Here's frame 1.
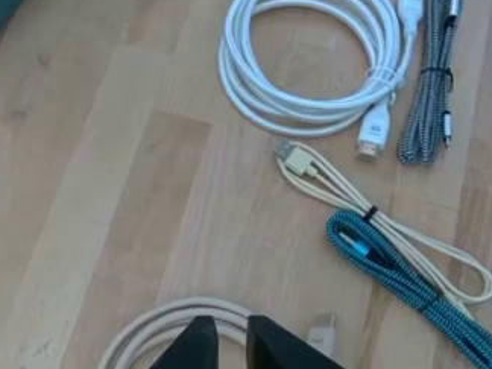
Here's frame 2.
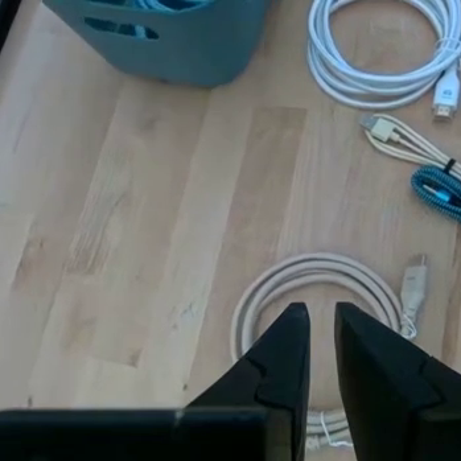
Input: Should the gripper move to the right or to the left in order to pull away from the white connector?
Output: left
